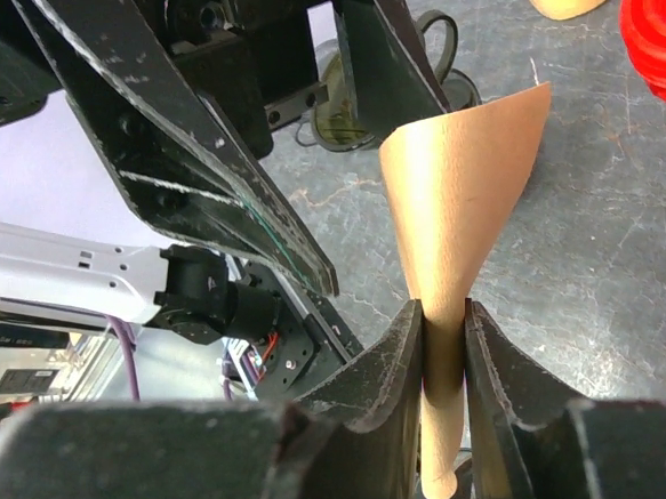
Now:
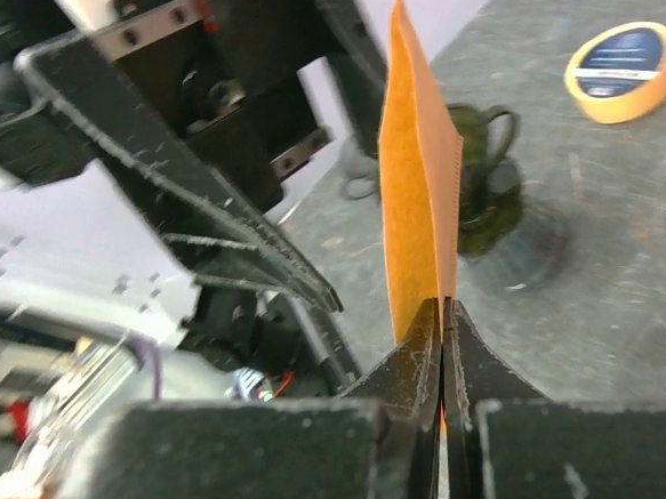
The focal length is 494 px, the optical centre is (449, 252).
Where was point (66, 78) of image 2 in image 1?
out of view
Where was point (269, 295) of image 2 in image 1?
[243, 260]
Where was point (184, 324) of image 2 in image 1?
[156, 301]
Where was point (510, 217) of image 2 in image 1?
hidden
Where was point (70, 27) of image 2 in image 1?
out of view
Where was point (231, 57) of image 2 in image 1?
moved
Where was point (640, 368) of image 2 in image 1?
[622, 277]
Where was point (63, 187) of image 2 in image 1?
[2, 180]
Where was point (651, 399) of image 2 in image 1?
[637, 307]
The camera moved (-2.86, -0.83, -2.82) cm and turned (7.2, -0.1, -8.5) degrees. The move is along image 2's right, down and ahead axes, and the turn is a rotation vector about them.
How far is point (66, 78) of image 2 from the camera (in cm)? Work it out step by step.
Same point in image 1: out of view, so can't triangulate
Depth: about 15.3 cm
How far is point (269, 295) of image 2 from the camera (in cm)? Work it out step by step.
Same point in image 1: (243, 260)
Lens distortion: small
Corrected for the turn = (243, 260) rotated by (-7.2, 0.1, 8.5) degrees = (239, 291)
Disparity in x = 239 - 269 = -30 px
Pixels from centre = 239 - 449 = -210 px
Depth = (focal length * move right - pixels from centre * move ahead) / disparity = (494 * (-2.86) - (-210) * (-2.82)) / (-30) = (-1412.84 - 592.2) / (-30) = -2005.04 / (-30) = 66.8 cm
